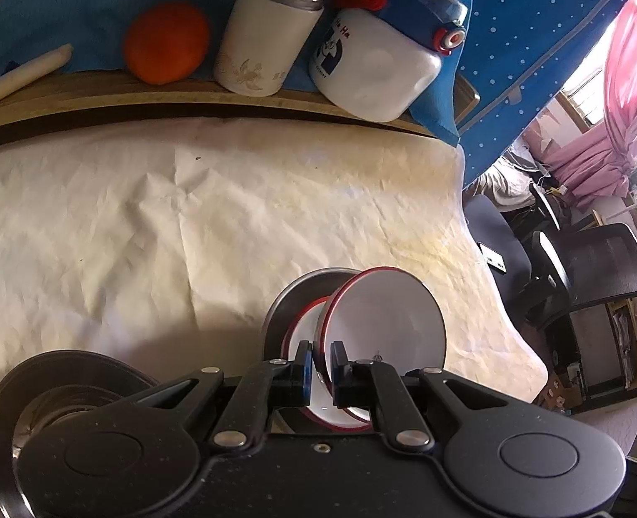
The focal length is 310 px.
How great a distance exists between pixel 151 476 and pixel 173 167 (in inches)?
10.10

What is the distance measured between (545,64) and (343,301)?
0.50 m

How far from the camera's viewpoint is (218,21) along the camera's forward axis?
7.74 inches

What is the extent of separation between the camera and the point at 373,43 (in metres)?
0.21

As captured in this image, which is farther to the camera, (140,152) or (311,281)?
(140,152)

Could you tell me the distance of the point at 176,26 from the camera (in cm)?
16.5

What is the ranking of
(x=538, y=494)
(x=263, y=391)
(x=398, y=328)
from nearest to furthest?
(x=538, y=494)
(x=263, y=391)
(x=398, y=328)

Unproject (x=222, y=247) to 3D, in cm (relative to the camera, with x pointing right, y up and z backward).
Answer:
(-7.4, 0.9, -23.5)

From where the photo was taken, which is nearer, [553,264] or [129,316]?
[129,316]

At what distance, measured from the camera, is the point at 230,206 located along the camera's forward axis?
0.26 metres

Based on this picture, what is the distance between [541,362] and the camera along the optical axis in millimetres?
318

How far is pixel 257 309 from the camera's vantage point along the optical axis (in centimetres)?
22.4

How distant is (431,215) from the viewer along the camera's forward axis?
0.37m

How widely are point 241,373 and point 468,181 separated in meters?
0.55

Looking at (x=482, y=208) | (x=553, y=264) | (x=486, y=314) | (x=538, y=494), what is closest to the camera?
(x=538, y=494)

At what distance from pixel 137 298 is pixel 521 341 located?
42.5cm

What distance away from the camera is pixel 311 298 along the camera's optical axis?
0.630 ft

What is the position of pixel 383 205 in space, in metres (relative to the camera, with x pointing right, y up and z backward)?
(0.072, 0.060, -0.341)

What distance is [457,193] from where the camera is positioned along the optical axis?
0.40 m

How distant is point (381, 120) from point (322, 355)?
0.805 feet

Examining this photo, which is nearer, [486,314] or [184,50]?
[184,50]

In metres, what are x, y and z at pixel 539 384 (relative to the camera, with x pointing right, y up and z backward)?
(0.278, -0.153, -0.298)

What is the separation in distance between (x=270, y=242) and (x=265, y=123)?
0.13 m
